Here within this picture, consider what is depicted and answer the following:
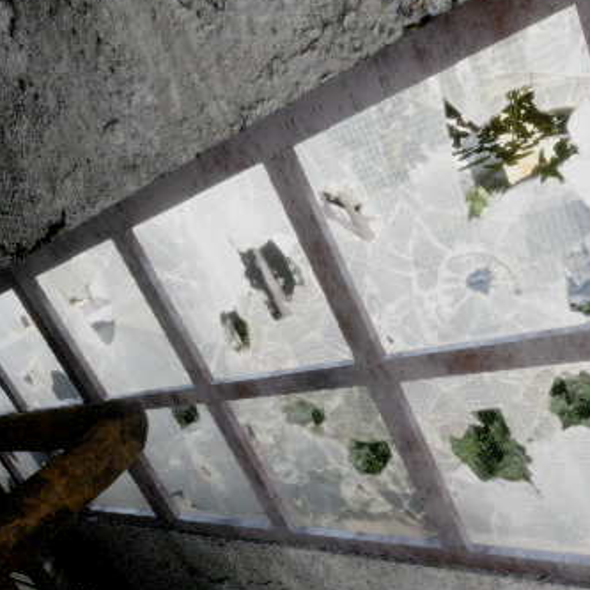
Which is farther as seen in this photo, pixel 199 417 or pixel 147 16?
pixel 199 417

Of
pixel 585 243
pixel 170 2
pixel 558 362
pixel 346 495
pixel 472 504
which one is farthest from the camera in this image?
pixel 585 243

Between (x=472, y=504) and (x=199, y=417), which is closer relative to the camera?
(x=472, y=504)

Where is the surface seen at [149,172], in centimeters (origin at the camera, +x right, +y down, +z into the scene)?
(-73, -61, 289)

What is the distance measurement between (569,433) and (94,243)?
277 inches

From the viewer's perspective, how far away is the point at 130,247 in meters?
3.32

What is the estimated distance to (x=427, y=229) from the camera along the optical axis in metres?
22.4

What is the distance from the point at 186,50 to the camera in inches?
96.3

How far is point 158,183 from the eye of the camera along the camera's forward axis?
116 inches

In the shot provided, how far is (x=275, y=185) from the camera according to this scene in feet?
8.38

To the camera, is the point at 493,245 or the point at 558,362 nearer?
the point at 558,362

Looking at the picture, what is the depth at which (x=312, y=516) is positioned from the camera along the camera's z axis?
6.71 meters

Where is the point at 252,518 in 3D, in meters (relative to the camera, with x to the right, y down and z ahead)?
(-0.32, 1.67, 4.13)

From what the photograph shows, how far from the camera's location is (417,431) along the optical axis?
9.11 feet

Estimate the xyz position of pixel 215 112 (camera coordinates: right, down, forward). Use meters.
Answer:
(-0.35, -0.78, 2.51)

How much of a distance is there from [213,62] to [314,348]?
13884mm

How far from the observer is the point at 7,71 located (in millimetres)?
3141

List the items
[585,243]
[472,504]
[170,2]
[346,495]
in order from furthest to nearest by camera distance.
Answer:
[585,243] > [346,495] > [472,504] > [170,2]

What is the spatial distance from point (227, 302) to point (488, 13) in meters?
21.3

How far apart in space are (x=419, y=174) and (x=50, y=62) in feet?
81.9

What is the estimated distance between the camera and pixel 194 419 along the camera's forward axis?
1485 centimetres

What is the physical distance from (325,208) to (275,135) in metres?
0.38

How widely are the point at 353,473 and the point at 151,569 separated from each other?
431cm
